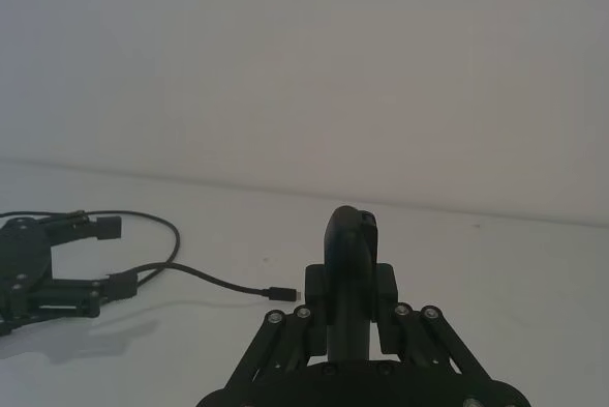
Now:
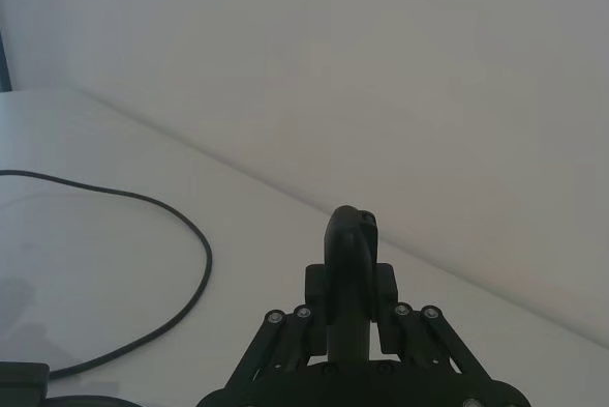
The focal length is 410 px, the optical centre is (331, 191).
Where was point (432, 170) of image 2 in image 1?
[303, 134]
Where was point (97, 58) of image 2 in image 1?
[12, 124]
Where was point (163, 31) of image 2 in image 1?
[76, 88]
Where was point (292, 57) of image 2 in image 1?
[188, 84]
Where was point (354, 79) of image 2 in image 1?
[235, 88]
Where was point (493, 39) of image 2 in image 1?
[312, 45]
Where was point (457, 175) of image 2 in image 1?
[318, 132]
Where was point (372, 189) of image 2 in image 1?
[269, 159]
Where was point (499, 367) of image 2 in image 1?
hidden
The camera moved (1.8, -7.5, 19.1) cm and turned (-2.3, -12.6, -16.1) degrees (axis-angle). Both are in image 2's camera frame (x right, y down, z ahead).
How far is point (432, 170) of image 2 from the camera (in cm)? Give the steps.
Same point in image 1: (303, 134)
Lens distortion: small
Corrected for the turn = (303, 134) rotated by (2.3, 12.6, 16.1) degrees = (412, 124)
Shift in y = 124 - 170 = -46 px
Pixels from centre = 124 - 191 = -67 px
Depth = (focal length * move down - pixels from centre * move ahead) / shift = (410 * (-7.5) - (-67) * 19.1) / (-46) = (-3075 - (-1279.7)) / (-46) = -1795.3 / (-46) = 39.0 cm
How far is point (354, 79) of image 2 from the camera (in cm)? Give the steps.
Same point in image 1: (235, 88)
Lens distortion: small
Corrected for the turn = (235, 88) rotated by (2.3, 12.6, 16.1) degrees = (359, 63)
Shift in y = 63 - 79 = -16 px
Pixels from centre = 63 - 191 = -128 px
Depth = (focal length * move down - pixels from centre * move ahead) / shift = (410 * (-7.5) - (-128) * 19.1) / (-16) = (-3075 - (-2444.8)) / (-16) = -630.2 / (-16) = 39.4 cm
